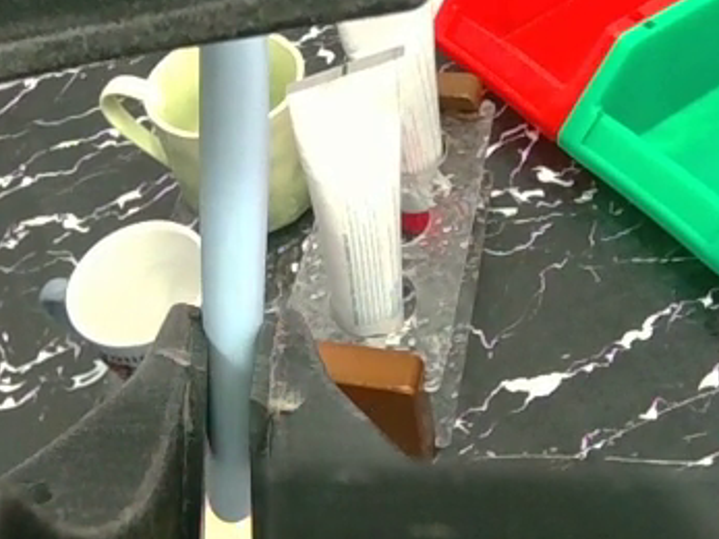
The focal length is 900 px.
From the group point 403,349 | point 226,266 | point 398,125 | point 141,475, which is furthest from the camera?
point 403,349

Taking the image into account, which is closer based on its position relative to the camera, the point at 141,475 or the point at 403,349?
the point at 141,475

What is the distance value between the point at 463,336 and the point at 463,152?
0.092m

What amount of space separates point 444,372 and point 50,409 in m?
0.210

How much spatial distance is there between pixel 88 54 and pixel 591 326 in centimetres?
41.0

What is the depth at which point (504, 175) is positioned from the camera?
20.87 inches

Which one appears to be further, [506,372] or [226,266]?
[506,372]

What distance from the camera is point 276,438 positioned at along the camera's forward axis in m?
0.090

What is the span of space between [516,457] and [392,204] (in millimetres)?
139

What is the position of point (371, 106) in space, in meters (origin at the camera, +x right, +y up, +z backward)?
(0.004, 0.062, -0.341)

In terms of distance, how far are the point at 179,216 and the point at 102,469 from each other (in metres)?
0.473

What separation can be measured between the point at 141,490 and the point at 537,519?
4.7 centimetres

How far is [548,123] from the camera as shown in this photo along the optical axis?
1.661ft

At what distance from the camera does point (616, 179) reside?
0.478 meters

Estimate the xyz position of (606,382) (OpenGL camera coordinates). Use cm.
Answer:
(11.7, -5.4, -44.4)

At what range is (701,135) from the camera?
0.525 meters

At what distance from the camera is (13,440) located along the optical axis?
46.4 centimetres

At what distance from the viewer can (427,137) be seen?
436 mm

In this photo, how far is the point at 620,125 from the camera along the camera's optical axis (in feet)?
1.571

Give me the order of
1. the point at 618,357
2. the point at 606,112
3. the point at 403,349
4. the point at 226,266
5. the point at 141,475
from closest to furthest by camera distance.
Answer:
the point at 141,475 → the point at 226,266 → the point at 403,349 → the point at 618,357 → the point at 606,112

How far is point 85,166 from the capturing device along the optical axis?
58.1 centimetres

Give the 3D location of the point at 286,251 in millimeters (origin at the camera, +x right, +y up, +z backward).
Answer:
(-42, 10, -514)

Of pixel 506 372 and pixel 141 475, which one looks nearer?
pixel 141 475
